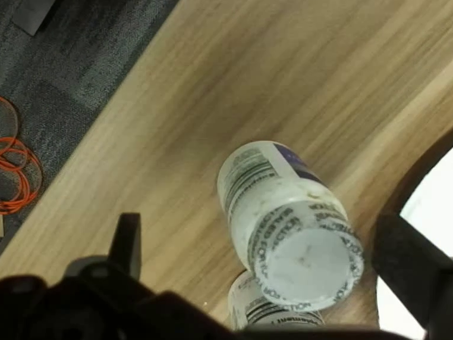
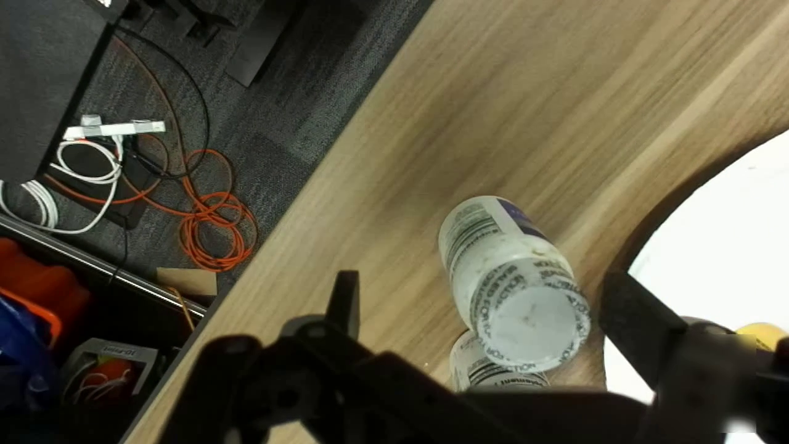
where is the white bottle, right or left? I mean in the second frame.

right

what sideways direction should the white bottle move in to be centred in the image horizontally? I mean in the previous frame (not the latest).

left

